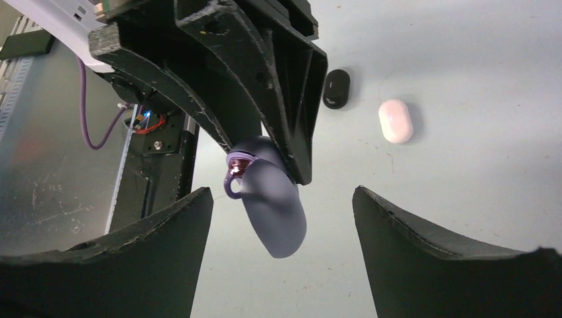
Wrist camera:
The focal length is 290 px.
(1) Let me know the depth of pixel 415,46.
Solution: 44.6 cm
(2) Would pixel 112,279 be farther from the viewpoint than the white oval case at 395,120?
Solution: no
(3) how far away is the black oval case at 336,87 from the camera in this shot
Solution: 43.0 cm
